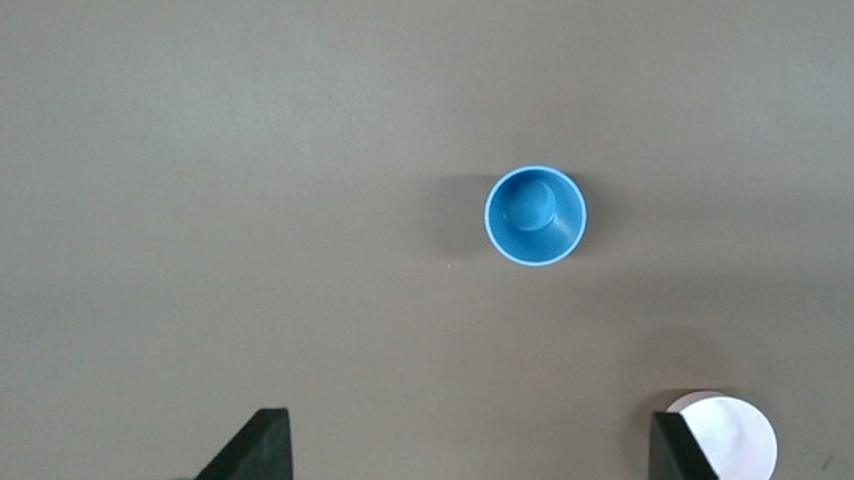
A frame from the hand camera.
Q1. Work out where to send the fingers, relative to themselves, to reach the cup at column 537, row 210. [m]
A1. 0.038 m to the right, 0.031 m up, 0.441 m forward

